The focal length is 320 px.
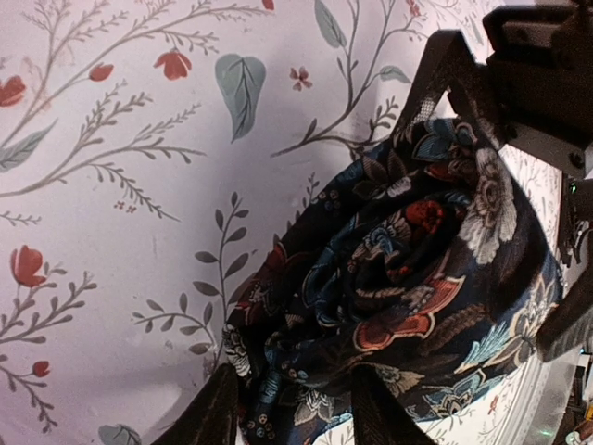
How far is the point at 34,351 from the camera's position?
0.065 meters

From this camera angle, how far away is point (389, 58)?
14.6cm

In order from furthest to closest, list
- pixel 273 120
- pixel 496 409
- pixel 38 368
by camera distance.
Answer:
pixel 496 409 → pixel 273 120 → pixel 38 368

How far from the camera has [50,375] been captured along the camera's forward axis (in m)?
0.066

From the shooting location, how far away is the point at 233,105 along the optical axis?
0.334 ft

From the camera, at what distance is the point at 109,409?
7.4cm

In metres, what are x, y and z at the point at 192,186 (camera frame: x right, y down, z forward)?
(-0.031, -0.010, 0.094)

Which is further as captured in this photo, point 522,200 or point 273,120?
point 273,120

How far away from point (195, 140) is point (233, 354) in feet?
0.228

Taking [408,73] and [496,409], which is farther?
[496,409]

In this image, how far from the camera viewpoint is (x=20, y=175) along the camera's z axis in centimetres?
6.6

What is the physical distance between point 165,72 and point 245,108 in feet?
0.099

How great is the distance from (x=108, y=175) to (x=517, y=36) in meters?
0.159

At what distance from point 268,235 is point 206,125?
4.2cm

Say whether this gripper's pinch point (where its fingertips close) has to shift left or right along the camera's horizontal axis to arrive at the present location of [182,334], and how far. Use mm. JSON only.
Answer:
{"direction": "left", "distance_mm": 34}

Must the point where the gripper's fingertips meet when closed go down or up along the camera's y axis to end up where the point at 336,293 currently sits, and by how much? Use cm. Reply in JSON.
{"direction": "up", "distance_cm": 3.0}

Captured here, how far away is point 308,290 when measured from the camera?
0.302 ft

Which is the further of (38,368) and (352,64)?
(352,64)

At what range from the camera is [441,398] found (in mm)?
77

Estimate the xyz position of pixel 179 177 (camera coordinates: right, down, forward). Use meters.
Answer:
(-0.035, -0.012, 0.092)

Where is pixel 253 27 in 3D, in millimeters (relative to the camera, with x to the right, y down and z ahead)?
(-16, -74, 107)

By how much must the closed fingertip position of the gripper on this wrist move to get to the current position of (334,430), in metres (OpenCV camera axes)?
(0.017, 0.040, 0.021)

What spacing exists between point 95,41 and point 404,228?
11.2 cm

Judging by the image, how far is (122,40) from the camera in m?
0.082

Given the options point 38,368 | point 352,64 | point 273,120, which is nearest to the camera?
point 38,368

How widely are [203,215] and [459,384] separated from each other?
92mm

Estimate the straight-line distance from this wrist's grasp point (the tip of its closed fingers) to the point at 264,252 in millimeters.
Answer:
43
